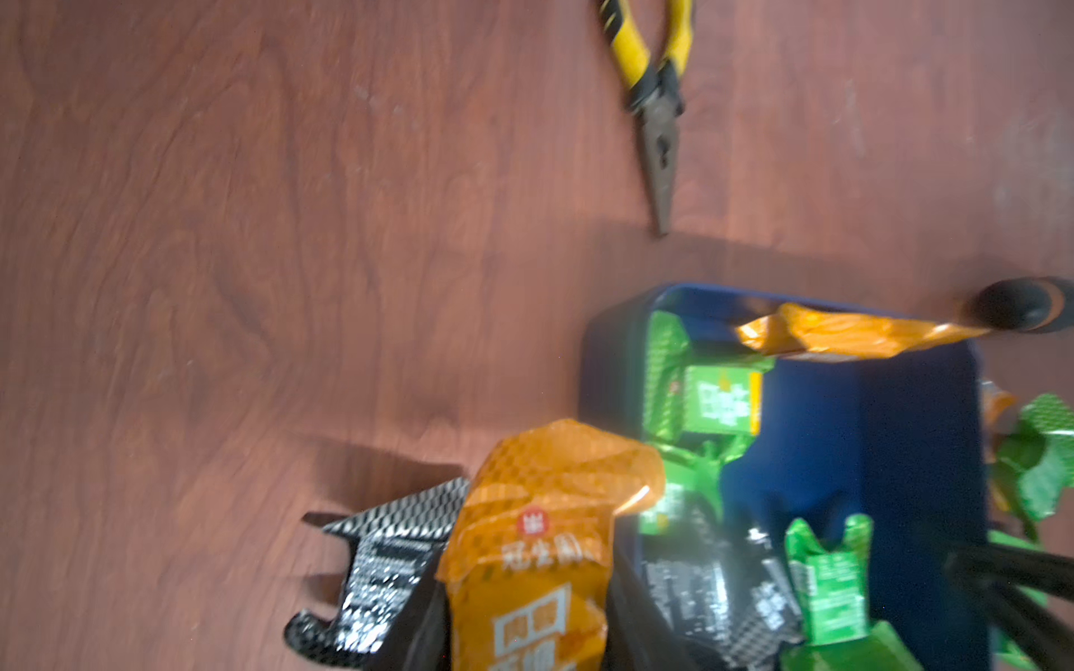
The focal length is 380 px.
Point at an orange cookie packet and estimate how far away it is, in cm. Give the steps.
Location: (523, 571)
Edges: (456, 521), (609, 578)
Size in the image = √((609 - 456)² + (578 - 521)²) = 163 px
Physical size ≈ 3.0 cm
Depth = focal length · physical size / size in the image = 380 · 3.0 / 163 = 7.0 cm
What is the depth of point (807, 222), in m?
0.245
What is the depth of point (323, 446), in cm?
17.0
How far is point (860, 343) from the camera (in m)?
0.174
